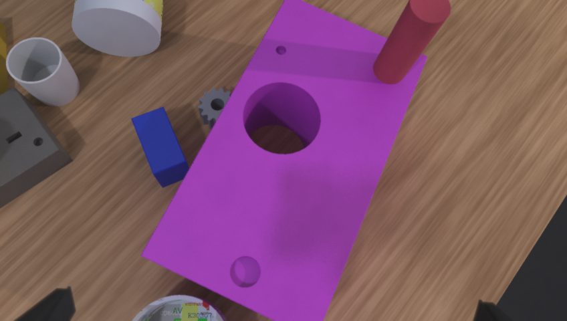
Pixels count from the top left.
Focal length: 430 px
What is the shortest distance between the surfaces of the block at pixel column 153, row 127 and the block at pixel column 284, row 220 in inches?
approximately 0.5 inches

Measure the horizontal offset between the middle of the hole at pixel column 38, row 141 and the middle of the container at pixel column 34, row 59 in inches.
approximately 2.3 inches

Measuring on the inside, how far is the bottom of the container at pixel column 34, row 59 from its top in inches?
approximately 1.4 inches

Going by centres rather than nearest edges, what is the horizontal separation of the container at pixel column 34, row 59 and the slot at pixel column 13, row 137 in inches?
approximately 2.2 inches

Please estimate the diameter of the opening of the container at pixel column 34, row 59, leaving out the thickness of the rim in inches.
approximately 1.4 inches

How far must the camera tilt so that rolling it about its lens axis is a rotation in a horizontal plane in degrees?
approximately 19°

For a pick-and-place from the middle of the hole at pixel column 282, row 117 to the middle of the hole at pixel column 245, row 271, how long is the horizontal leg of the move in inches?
approximately 3.9 inches

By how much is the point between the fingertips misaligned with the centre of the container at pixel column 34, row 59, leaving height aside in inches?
approximately 9.1 inches

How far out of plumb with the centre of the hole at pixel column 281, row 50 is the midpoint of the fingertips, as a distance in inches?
approximately 6.5 inches

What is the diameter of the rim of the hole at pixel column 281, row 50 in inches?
approximately 0.3 inches

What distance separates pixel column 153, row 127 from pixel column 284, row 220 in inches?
approximately 4.8 inches

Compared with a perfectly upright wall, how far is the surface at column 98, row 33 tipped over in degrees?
approximately 0°

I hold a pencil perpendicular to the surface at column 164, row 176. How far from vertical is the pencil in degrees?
approximately 90°

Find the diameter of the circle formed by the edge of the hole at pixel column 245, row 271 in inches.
approximately 0.7 inches

